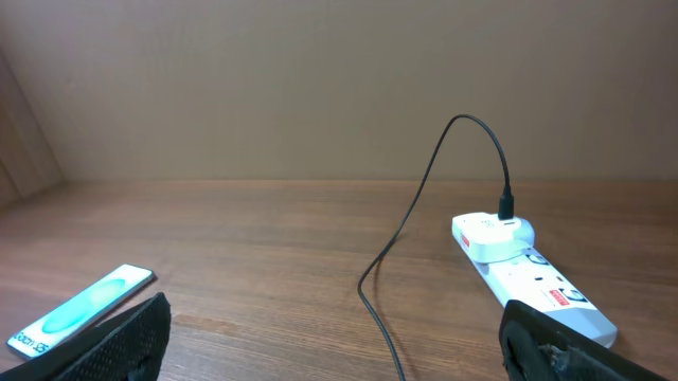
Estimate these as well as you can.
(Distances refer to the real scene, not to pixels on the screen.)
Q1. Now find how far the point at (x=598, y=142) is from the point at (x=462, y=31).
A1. 26.4 centimeters

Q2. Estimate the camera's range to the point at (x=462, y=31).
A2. 50.0 centimeters

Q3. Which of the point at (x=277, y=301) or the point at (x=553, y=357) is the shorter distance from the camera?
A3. The point at (x=553, y=357)

